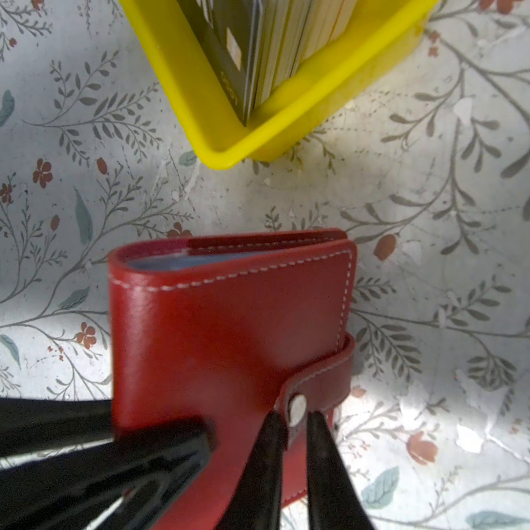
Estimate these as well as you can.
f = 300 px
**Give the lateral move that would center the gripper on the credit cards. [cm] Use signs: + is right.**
-1.6

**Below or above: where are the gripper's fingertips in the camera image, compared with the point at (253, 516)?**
above

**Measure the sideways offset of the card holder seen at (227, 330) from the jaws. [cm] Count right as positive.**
-1.9

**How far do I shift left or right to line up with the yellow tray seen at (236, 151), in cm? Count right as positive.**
-2.1

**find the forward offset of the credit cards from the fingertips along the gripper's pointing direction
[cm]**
5.4

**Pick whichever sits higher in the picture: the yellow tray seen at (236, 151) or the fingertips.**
the yellow tray seen at (236, 151)

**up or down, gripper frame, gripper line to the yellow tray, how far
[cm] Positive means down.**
-7.4

